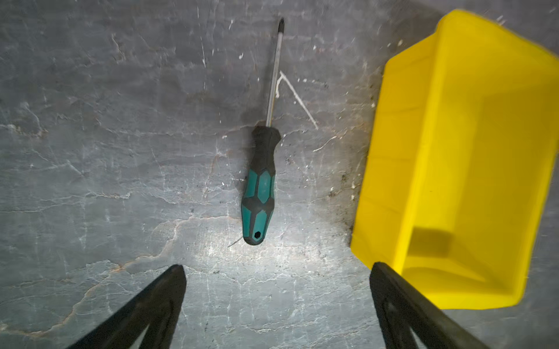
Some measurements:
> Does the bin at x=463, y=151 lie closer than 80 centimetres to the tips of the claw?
Yep
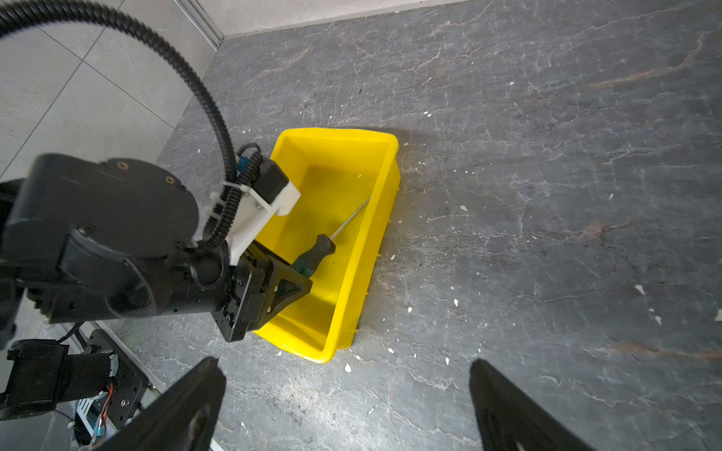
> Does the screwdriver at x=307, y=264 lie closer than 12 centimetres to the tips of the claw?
Nope
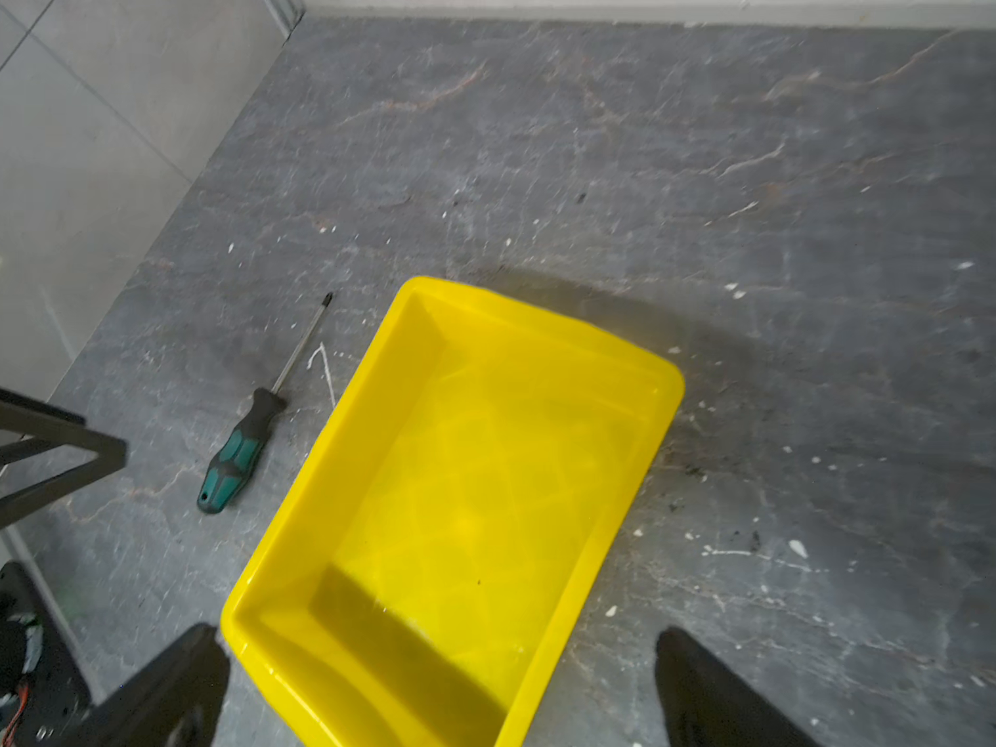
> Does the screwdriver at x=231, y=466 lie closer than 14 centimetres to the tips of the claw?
Nope
